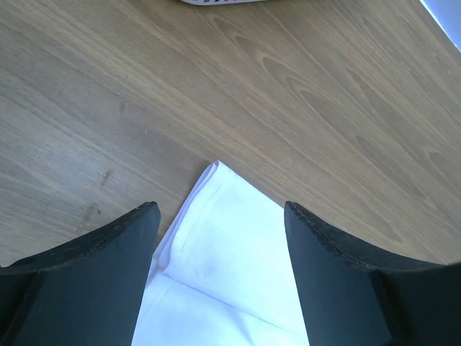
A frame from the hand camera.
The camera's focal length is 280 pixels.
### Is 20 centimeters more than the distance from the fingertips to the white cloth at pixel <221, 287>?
yes

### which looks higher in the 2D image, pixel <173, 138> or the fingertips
pixel <173, 138>

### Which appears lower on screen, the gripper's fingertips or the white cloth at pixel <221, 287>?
the white cloth at pixel <221, 287>

